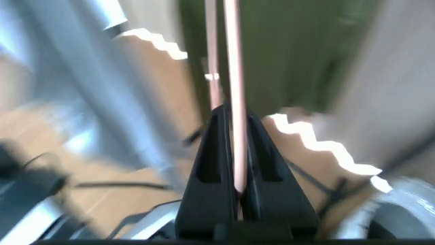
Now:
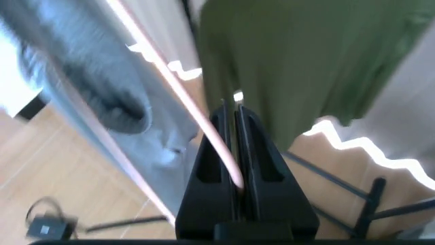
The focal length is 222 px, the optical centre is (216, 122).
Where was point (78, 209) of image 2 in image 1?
[73, 166]
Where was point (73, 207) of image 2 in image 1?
[69, 164]
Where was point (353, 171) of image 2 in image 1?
[321, 168]
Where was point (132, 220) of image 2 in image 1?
[117, 183]
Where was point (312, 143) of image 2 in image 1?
[289, 138]
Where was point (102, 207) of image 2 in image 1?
[94, 168]
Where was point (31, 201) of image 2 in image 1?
[33, 154]
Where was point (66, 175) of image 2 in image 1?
[67, 136]
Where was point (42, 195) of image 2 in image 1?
[44, 150]
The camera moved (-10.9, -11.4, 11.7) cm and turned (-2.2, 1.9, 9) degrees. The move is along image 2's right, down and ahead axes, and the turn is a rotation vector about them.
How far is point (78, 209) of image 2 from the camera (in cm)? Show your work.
Match in image 1: (73, 166)
Lens distortion: small
Without the rotation = (73, 166) rotated by (2.2, -1.9, -9) degrees = (72, 181)
Shift in y = 181 - 209 = -28 px
Pixels from centre = 181 - 122 = 59 px
Depth = (focal length · move down - pixels from centre · move ahead) / shift = (222 · (-11.4) - 59 · 11.7) / (-28) = (-2530.8 - 690.3) / (-28) = -3221.1 / (-28) = 115.0 cm
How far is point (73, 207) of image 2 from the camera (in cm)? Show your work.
Match in image 1: (69, 164)
Lens distortion: small
Without the rotation = (69, 164) rotated by (2.2, -1.9, -9) degrees = (67, 179)
Shift in y = 179 - 207 = -28 px
Pixels from centre = 179 - 122 = 57 px
Depth = (focal length · move down - pixels from centre · move ahead) / shift = (222 · (-11.4) - 57 · 11.7) / (-28) = (-2530.8 - 666.9) / (-28) = -3197.7 / (-28) = 114.2 cm
